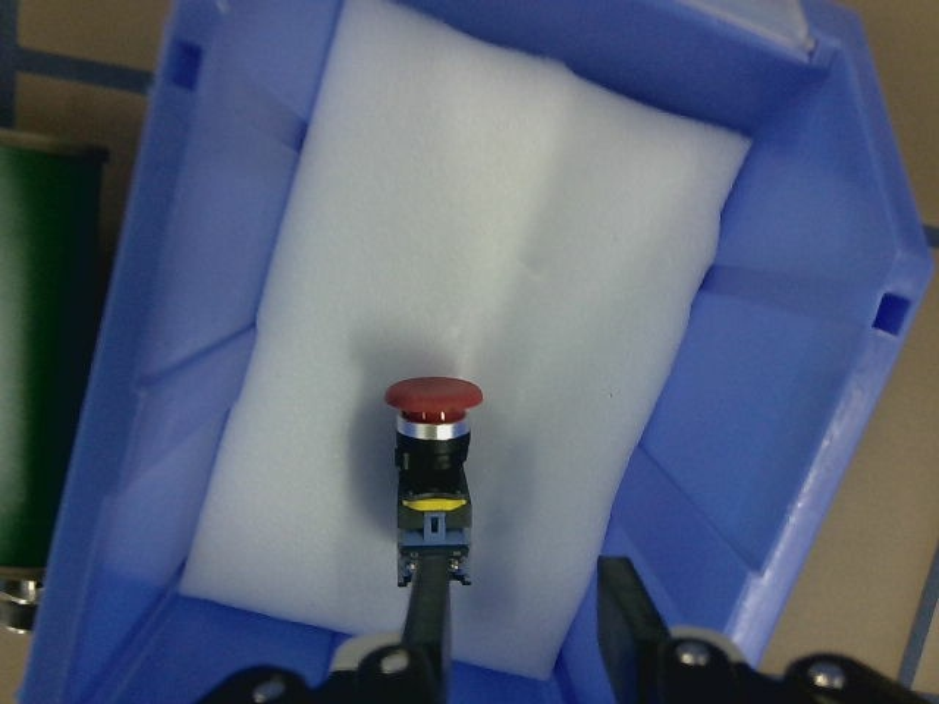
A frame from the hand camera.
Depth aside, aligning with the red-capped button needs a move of 3cm to the left and 3cm up.
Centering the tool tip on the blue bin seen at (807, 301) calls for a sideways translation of 10cm to the right.
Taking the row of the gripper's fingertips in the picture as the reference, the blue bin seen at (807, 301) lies above it.
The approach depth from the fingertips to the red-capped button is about 11cm.
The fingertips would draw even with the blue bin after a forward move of 8cm.
